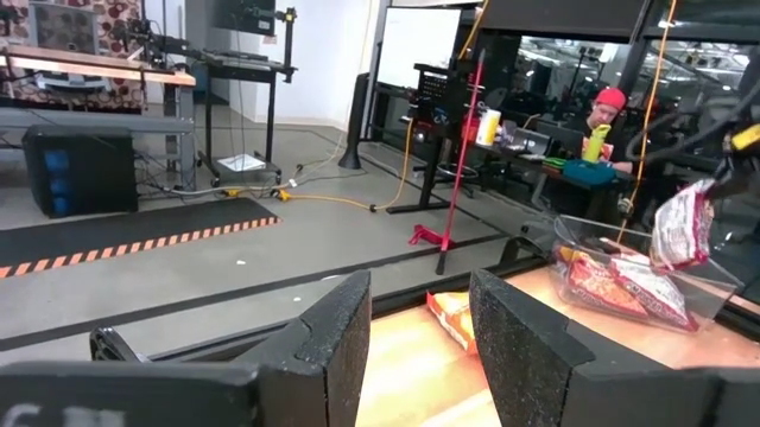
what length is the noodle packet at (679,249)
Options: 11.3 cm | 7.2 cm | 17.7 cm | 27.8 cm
11.3 cm
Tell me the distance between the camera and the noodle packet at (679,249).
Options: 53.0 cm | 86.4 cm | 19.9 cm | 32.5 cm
53.0 cm
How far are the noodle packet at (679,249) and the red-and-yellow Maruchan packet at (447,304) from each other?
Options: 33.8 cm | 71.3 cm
33.8 cm
